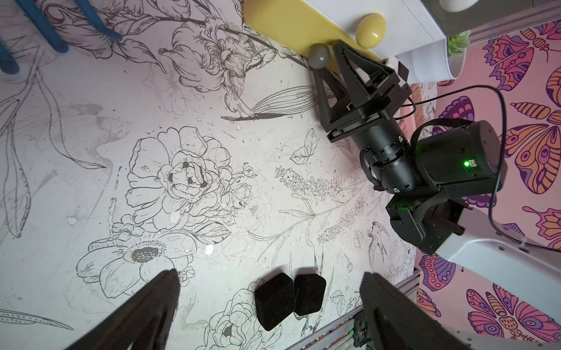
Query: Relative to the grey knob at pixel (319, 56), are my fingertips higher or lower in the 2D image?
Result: Lower.
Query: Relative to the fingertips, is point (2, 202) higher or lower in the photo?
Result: Higher.
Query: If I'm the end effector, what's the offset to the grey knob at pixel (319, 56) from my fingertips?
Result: 61mm to the right; 98mm up; 225mm forward.
